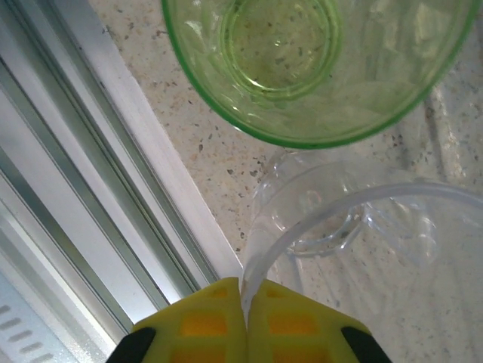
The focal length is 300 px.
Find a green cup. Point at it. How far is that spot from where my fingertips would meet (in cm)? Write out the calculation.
Where the fingertips would meet: at (247, 294), depth ≈ 9.3 cm
Green cup: at (303, 73), depth ≈ 14.3 cm
Ahead = object depth − fingertip depth = 14.3 − 9.3 = 5.0 cm
Right of the fingertips ≈ 2.8 cm
Down from the fingertips ≈ -8.8 cm
Straight-line distance = √(ahead² + right² + down²) = √(5.0² + 2.8² + (-8.8)²) = 10.5 cm
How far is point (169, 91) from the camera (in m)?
0.147
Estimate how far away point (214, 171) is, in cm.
16.0
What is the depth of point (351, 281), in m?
0.182
